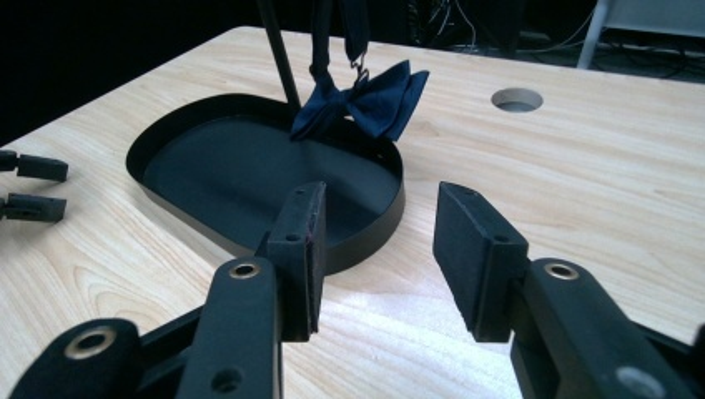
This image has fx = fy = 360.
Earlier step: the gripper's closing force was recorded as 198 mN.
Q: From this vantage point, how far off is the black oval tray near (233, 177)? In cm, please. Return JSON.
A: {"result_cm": 34.8}
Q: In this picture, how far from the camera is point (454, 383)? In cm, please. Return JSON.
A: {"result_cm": 19.3}
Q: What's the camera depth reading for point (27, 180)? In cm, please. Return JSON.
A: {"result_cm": 40.5}
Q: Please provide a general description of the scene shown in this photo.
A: A light wood-grain tabletop holds a dark, rounded tray with an upright pole, and a navy bow tie hangs beside the pole. Two black gripper fingers extend into the foreground, and parts of another dark device are visible at the left edge. The background is mostly dark, with some cables near the top.
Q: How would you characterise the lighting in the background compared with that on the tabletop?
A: The background is very dark, whereas the tabletop is brightly lit.
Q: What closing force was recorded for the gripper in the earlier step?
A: 198 mN
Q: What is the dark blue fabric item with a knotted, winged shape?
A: It is a bow tie.
